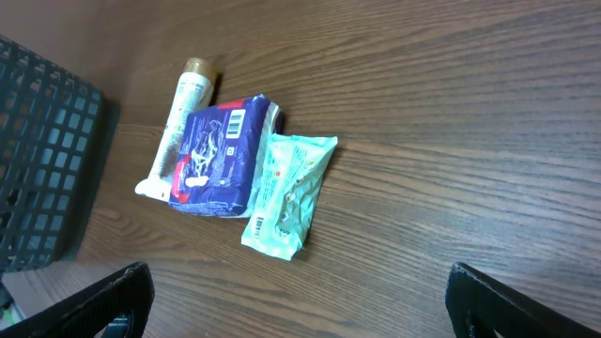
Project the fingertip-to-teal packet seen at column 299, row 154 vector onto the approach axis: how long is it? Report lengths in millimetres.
211 mm
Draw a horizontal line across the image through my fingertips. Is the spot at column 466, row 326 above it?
no
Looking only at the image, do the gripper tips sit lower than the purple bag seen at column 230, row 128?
yes
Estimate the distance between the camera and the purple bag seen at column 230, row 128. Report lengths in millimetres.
327 mm
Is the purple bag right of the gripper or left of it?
left
